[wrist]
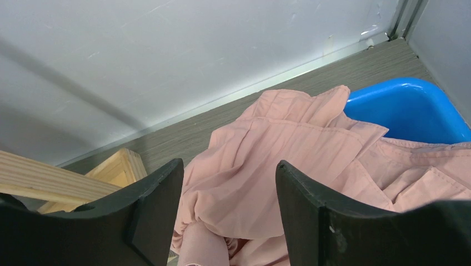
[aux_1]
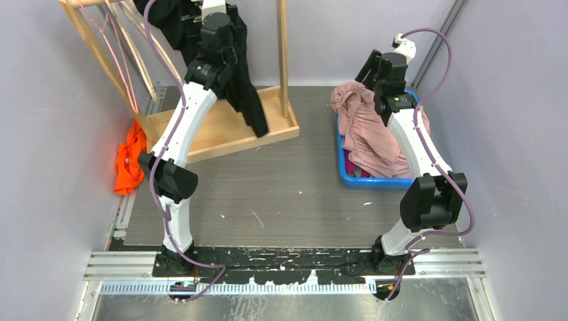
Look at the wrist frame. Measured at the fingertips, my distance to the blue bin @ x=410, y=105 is 11.3 in.
